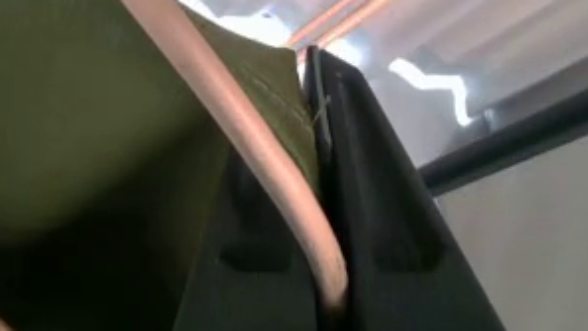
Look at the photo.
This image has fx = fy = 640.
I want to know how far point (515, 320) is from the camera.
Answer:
about 145.4 centimeters
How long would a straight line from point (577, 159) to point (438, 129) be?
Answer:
about 39.9 centimeters
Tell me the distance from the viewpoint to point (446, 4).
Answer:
about 136.5 centimeters
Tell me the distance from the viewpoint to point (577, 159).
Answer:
about 137.4 centimeters
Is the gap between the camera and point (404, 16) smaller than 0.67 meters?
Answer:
no
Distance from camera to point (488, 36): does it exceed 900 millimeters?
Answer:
yes
